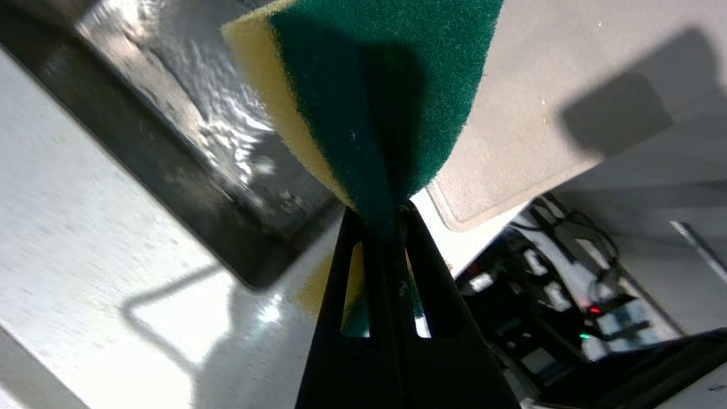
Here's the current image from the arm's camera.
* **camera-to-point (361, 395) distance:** 0.070 m
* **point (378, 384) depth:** 0.071 m
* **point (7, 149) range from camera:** 0.317 m
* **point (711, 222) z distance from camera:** 0.730 m
